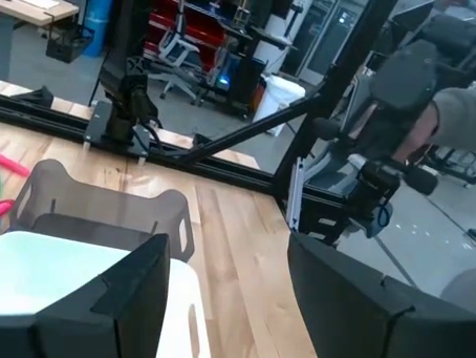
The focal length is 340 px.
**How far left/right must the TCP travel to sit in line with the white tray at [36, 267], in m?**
Left 0.170 m.

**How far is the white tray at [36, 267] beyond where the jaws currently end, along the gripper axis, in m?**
About 0.185 m.

